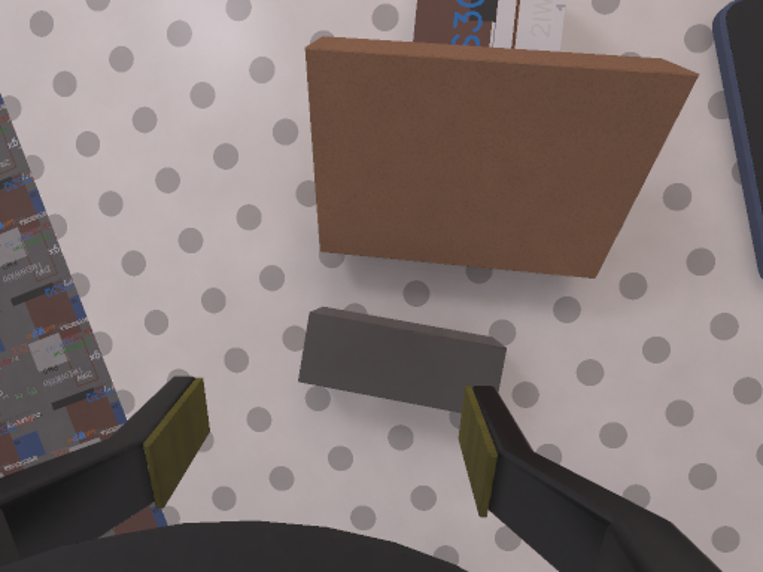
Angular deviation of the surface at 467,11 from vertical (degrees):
90
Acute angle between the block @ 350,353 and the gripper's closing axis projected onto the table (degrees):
8
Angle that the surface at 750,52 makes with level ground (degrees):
0
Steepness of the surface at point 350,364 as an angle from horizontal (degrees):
0
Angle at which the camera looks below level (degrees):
86
